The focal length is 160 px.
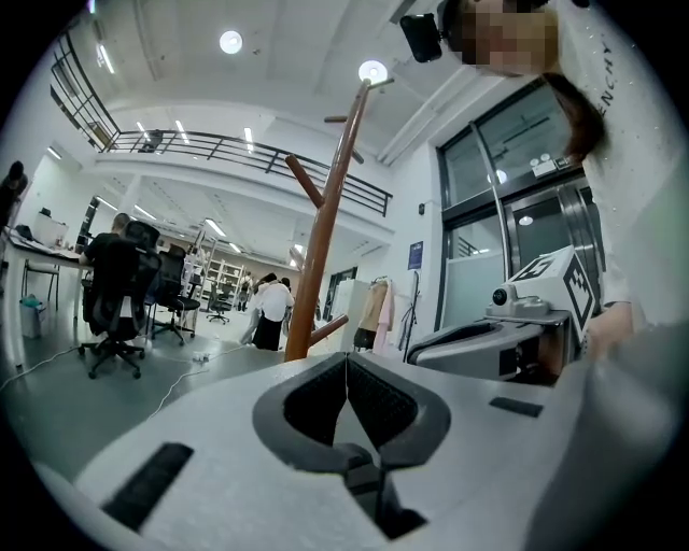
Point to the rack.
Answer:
(324,238)

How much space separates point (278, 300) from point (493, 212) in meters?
3.745

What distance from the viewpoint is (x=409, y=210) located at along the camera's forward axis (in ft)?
9.143

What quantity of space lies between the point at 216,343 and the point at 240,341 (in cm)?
52.0

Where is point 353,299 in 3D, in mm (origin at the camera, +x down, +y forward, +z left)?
(500, 3101, -145)

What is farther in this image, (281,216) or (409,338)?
(281,216)

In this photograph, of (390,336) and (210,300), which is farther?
(210,300)

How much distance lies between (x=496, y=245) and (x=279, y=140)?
14.284 feet

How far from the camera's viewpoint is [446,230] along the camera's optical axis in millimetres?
2381

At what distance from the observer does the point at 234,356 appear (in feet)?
6.030

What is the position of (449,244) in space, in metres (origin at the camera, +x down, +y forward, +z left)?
(-0.472, 2.360, -1.675)

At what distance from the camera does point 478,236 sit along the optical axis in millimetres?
1968

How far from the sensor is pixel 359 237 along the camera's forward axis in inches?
130.23

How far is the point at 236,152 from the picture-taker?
93.53 inches

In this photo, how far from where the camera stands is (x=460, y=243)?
7.299 feet

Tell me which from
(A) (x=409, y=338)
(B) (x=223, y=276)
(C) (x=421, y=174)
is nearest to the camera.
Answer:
(A) (x=409, y=338)

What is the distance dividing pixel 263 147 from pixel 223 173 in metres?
0.967

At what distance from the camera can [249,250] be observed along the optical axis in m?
4.996
